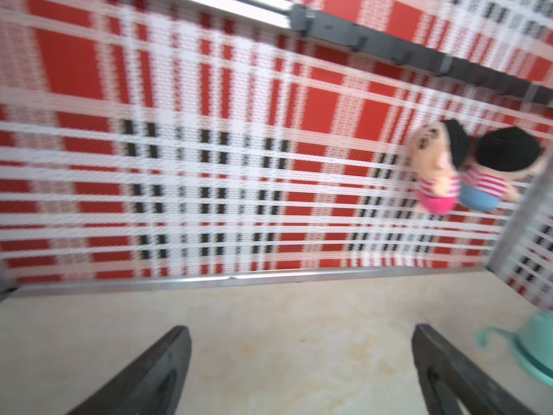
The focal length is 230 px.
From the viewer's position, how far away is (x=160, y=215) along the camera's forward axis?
1.568 ft

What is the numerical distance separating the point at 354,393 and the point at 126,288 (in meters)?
0.430

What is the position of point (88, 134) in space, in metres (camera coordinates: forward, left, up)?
(0.387, 0.284, 0.106)

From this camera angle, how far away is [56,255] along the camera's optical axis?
47.7cm

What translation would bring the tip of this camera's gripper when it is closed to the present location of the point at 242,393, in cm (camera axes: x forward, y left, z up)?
(23.5, 5.6, -19.1)

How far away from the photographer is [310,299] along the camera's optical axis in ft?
1.612

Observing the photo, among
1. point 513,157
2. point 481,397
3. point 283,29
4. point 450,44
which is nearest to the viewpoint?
point 481,397

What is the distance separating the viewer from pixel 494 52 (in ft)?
1.356

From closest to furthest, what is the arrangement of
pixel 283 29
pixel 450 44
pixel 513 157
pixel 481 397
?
pixel 481 397, pixel 283 29, pixel 450 44, pixel 513 157

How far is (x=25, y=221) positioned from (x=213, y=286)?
325 mm

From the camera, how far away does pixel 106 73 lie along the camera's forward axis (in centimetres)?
35.1

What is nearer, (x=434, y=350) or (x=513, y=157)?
(x=434, y=350)

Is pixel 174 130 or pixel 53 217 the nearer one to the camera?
pixel 174 130

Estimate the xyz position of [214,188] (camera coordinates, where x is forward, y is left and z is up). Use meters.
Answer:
(0.471, 0.118, 0.035)

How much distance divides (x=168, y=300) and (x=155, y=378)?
41.8cm

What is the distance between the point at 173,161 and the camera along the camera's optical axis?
1.413 feet

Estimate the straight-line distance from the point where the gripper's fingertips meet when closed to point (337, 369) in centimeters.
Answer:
34.8

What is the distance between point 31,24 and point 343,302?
62.5 cm

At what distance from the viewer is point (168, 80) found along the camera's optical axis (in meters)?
0.365

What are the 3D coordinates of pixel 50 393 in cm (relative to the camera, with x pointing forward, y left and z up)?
(31.8, 27.4, -21.2)

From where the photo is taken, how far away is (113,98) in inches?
14.49

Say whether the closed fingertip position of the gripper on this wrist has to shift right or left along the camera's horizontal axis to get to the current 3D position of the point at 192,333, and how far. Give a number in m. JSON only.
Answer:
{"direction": "left", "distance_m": 0.145}

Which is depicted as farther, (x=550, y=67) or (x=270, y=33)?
(x=550, y=67)

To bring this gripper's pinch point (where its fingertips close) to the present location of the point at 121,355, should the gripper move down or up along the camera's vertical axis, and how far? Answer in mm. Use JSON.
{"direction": "down", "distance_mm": 149}

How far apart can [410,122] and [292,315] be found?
443mm

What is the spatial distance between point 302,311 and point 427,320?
276 millimetres

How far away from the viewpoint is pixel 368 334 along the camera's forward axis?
432 millimetres
